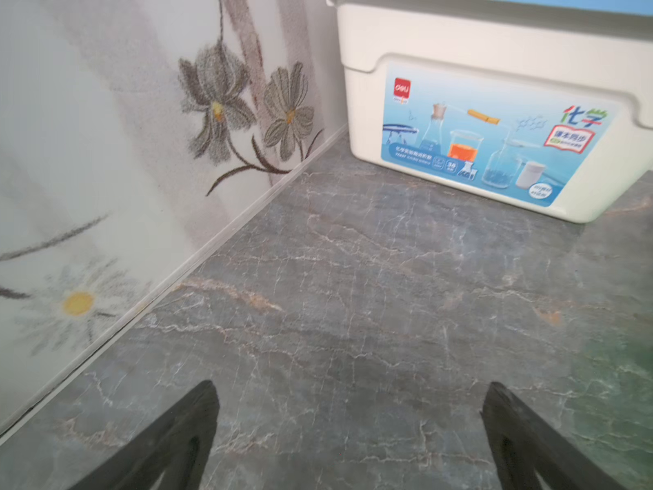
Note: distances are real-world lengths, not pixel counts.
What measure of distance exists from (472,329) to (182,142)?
11.30 inches

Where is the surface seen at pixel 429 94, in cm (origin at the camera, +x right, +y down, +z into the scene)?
(9.2, -12.6, 23.7)

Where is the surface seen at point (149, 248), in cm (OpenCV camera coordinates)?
(-15.4, 0.2, 25.2)

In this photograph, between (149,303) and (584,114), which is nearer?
(584,114)

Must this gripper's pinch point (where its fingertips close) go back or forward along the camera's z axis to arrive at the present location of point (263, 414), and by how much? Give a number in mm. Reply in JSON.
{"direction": "forward", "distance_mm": 82}

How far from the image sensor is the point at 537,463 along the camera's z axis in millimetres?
65

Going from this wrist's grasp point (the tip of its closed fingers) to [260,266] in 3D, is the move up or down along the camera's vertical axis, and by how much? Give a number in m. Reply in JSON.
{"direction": "up", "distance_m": 0.031}

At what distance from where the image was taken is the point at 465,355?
188 millimetres

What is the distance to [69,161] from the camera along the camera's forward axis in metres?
0.20

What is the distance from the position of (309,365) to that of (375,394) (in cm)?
4.8

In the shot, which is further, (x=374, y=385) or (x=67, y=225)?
(x=67, y=225)

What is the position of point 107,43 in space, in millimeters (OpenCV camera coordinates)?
(-146, -126, 194)

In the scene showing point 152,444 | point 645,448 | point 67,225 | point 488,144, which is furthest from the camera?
point 488,144

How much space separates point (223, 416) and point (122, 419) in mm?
67

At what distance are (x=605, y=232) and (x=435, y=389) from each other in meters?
0.23

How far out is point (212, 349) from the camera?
0.21 m

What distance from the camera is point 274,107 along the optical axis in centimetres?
32.1

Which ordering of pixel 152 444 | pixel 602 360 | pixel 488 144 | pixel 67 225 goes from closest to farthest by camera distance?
1. pixel 152 444
2. pixel 602 360
3. pixel 67 225
4. pixel 488 144

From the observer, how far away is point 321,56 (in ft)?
1.16

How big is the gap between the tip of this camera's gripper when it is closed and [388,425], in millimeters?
96

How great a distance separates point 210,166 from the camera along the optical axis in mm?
281

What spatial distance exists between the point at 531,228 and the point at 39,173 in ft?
1.27

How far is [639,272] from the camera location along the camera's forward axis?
214 millimetres

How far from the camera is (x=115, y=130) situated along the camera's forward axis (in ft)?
0.71

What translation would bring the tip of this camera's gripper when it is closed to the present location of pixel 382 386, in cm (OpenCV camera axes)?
(3.1, 3.8, 8.6)

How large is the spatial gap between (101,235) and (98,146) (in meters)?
0.06

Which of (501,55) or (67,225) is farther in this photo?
(67,225)
